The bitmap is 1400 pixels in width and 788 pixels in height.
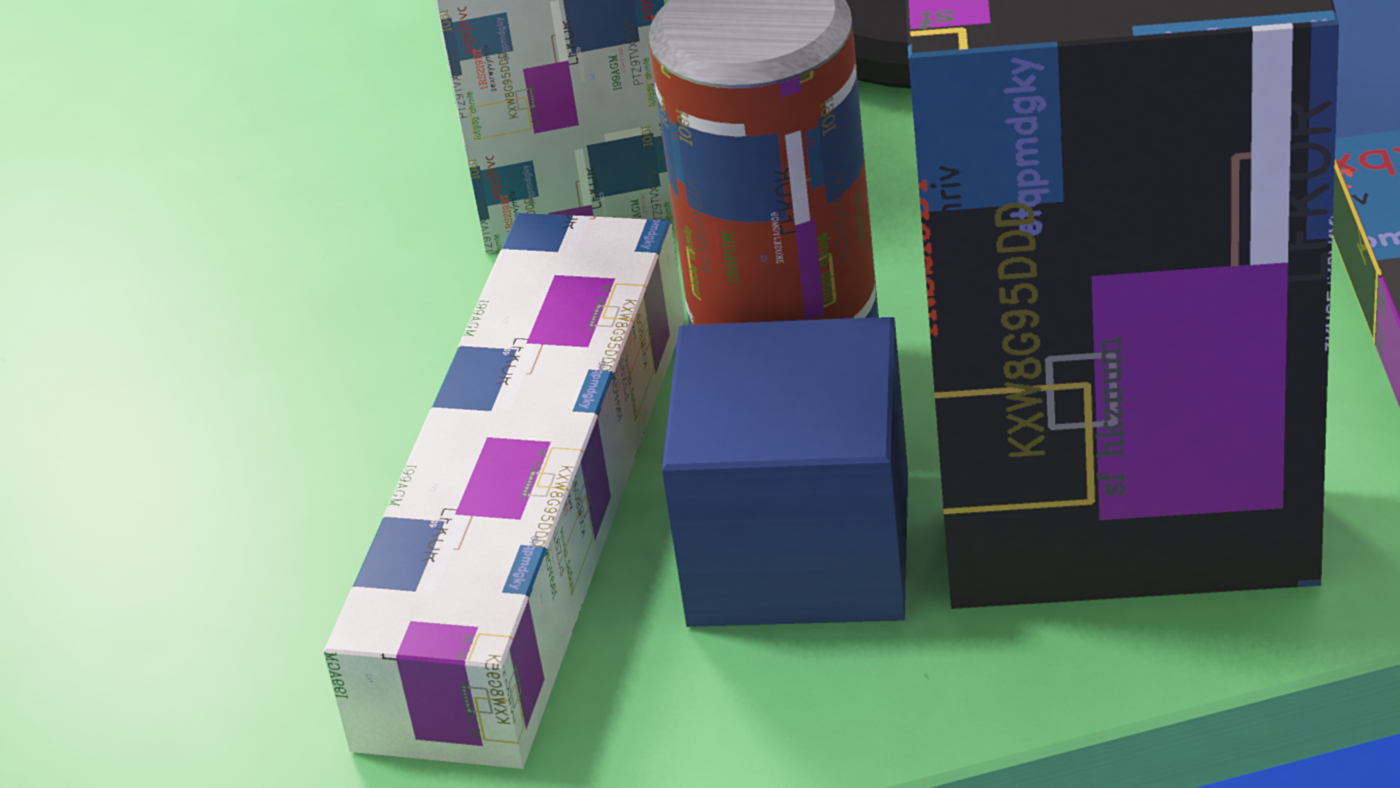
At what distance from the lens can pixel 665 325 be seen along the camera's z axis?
889 millimetres

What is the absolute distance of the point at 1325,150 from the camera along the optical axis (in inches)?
27.86

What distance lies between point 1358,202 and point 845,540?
200mm

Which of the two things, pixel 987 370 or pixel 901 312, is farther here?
pixel 901 312

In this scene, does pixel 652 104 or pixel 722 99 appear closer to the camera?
pixel 722 99

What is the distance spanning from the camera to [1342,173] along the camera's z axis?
0.889 metres

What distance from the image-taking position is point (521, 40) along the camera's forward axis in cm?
90.1

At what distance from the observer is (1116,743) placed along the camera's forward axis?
769 millimetres

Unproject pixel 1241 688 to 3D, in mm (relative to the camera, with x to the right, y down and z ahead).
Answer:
(137, 75, 774)

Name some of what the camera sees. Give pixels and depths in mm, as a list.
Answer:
- box [1127,290]: 735 mm

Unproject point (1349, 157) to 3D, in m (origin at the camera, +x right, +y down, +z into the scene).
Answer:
(0.190, -0.069, 0.895)

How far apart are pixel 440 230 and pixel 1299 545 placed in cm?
30.6

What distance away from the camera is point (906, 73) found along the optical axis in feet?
3.221

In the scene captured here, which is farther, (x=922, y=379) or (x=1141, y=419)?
(x=922, y=379)

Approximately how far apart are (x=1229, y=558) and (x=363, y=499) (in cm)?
24.5

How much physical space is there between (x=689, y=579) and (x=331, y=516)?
4.72 inches

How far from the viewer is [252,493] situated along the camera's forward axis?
0.873 meters

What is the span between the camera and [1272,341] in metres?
0.745
